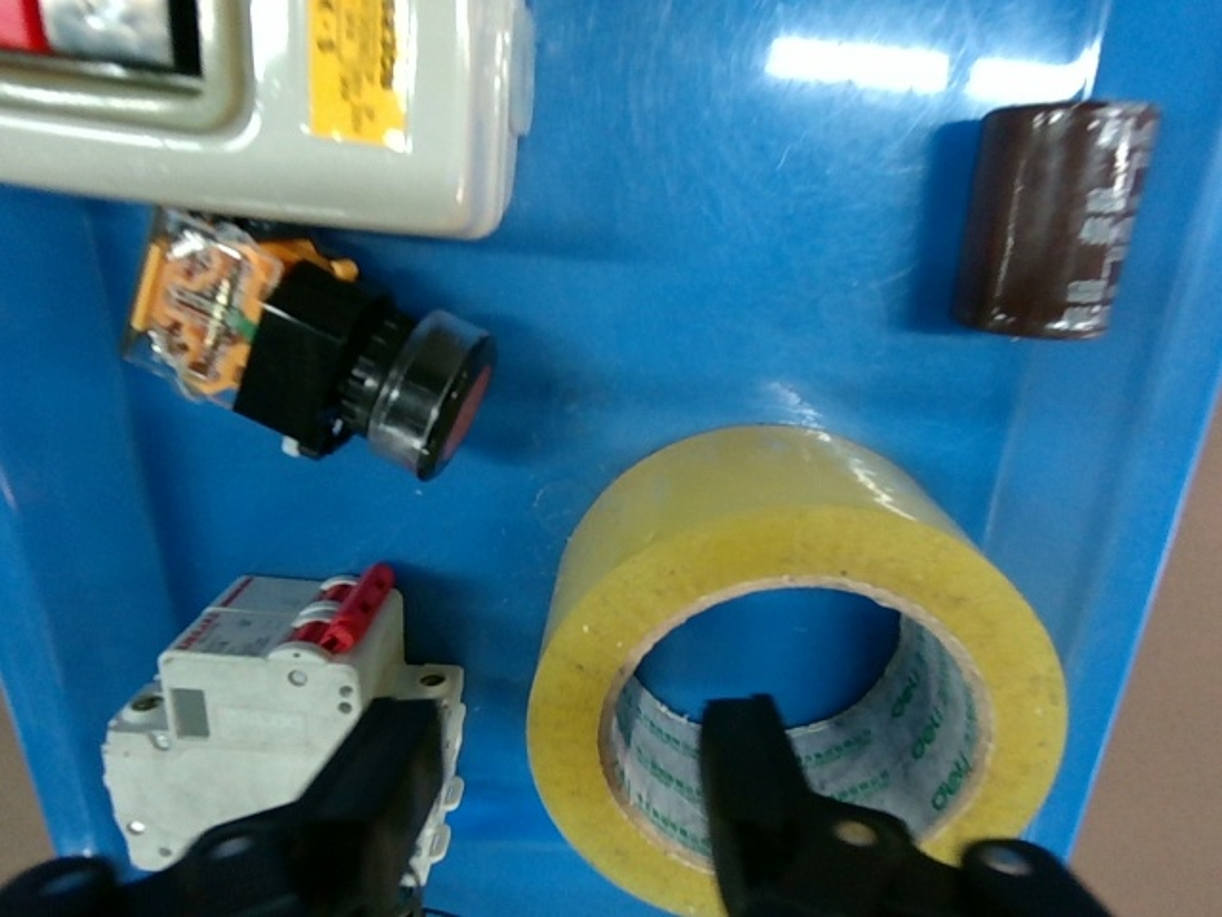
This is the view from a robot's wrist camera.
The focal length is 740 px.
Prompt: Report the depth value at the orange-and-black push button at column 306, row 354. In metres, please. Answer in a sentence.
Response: The orange-and-black push button at column 306, row 354 sits 0.146 metres from the camera.

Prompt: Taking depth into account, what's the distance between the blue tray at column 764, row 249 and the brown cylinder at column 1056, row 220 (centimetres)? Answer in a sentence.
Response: Taking depth into account, the blue tray at column 764, row 249 and the brown cylinder at column 1056, row 220 are 5.7 centimetres apart.

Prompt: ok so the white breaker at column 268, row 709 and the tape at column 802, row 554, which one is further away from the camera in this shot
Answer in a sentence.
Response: Between the white breaker at column 268, row 709 and the tape at column 802, row 554, the one lying at greater depth is the white breaker.

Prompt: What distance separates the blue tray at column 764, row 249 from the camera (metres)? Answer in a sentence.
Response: The depth of the blue tray at column 764, row 249 is 0.165 metres.

